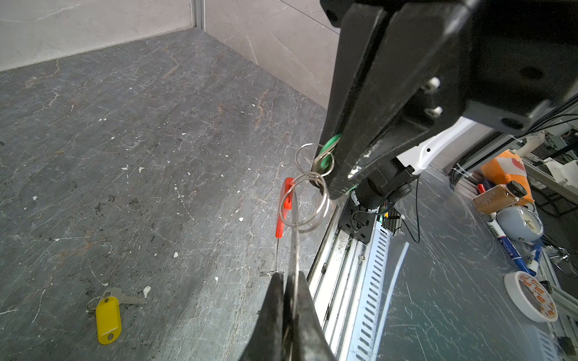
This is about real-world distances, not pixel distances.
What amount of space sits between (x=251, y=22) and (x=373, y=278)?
790 millimetres

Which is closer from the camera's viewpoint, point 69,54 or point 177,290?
point 177,290

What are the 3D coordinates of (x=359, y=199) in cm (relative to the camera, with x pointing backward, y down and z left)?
(-45.3, 5.9, -16.0)

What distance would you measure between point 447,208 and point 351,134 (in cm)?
63.6

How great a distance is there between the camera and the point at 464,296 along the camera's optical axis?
0.416 metres

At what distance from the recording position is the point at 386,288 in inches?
14.86

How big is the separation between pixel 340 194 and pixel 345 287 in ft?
1.036

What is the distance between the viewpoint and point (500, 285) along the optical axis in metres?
0.456

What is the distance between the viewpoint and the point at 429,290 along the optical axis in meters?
0.400

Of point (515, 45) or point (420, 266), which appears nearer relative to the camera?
point (515, 45)

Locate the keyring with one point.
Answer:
(306, 230)

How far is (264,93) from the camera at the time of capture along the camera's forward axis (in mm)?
623

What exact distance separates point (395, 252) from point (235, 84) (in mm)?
583

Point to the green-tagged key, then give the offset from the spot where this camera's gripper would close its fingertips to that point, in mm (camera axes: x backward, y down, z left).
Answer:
(330,146), offset (-2, -62, -21)

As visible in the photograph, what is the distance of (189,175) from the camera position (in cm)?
39.3

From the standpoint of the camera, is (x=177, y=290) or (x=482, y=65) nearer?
(x=482, y=65)

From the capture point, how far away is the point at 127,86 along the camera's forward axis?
47.6cm

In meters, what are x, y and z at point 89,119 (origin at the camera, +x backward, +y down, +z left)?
(-0.398, -0.094, 0.394)

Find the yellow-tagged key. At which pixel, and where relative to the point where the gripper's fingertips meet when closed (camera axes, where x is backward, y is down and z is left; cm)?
[107,319], offset (-15.4, 12.0, 22.1)

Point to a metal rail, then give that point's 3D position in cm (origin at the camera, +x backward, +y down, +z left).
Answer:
[338, 281], at (-36.2, 18.5, -8.9)

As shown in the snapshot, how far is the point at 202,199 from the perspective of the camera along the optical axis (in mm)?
373
